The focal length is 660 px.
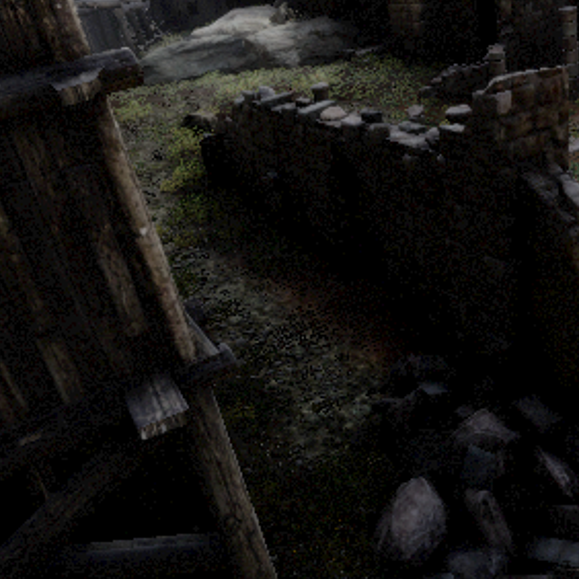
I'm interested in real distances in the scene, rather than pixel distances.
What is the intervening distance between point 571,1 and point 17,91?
27.9 metres

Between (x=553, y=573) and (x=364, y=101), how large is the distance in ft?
69.6

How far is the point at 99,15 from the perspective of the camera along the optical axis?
1416 inches

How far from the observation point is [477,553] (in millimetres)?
8878

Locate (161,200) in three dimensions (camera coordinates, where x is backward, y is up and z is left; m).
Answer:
(-22.42, 3.20, 4.53)

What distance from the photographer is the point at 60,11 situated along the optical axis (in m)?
4.65

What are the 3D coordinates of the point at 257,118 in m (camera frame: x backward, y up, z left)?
(-17.79, 4.82, 0.93)

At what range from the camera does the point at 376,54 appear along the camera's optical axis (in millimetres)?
31598

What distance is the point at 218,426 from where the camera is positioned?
257 inches

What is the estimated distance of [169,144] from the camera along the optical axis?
84.8 ft

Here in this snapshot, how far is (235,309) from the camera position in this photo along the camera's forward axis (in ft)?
51.0

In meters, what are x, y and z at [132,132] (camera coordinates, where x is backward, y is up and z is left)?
(-27.12, 6.79, 6.76)

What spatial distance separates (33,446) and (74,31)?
11.4 feet

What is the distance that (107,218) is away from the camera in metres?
5.32

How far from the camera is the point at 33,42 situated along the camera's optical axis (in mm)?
4681

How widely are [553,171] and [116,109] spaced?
880 inches
